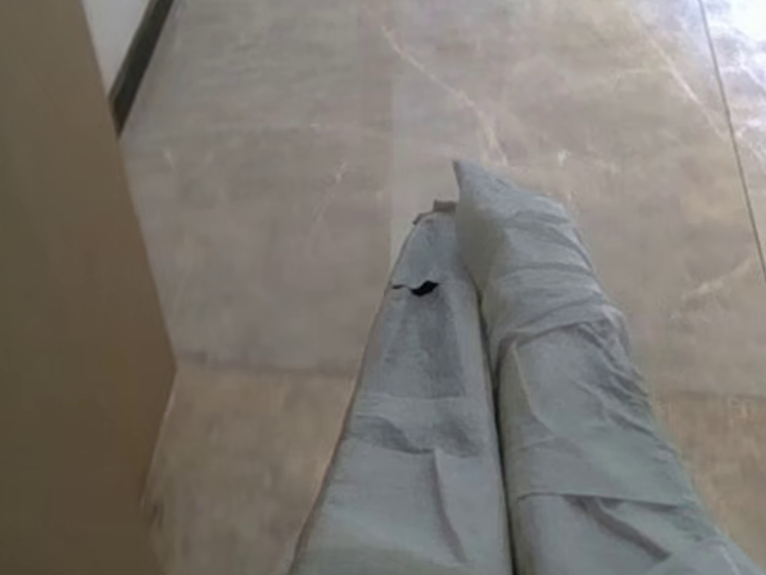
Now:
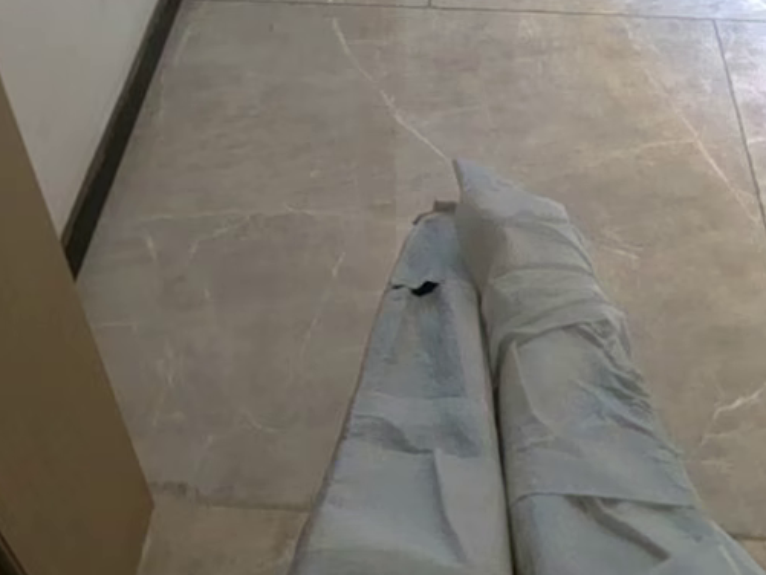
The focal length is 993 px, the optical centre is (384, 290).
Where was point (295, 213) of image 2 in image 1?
[302, 128]
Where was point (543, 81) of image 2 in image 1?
[532, 18]
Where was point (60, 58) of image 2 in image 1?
out of view
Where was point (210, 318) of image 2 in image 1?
[225, 216]
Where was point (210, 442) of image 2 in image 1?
[226, 318]
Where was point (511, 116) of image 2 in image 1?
[502, 48]
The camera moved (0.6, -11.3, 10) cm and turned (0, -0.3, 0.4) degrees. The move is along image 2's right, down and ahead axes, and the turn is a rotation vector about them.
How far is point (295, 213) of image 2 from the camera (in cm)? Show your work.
In image 1: (302, 128)
Lens distortion: small
Without the rotation = (302, 128) rotated by (0, 0.3, -0.4) degrees = (306, 129)
Disparity in y = 129 - 213 = -84 px
Pixels from centre = 129 - 290 = -161 px
Depth = (focal length * move down - pixels from centre * move ahead) / disparity = (993 * (-11.3) - (-161) * 10) / (-84) = (-11220.9 - (-1610)) / (-84) = -9610.9 / (-84) = 114.4 cm
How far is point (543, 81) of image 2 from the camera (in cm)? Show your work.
In image 1: (532, 18)
Lens distortion: small
Without the rotation = (532, 18) rotated by (0, 0.3, -0.4) degrees = (535, 17)
Disparity in y = 17 - 81 = -64 px
Pixels from centre = 17 - 290 = -273 px
Depth = (focal length * move down - pixels from centre * move ahead) / disparity = (993 * (-11.3) - (-273) * 10) / (-64) = (-11220.9 - (-2730)) / (-64) = -8490.9 / (-64) = 132.7 cm
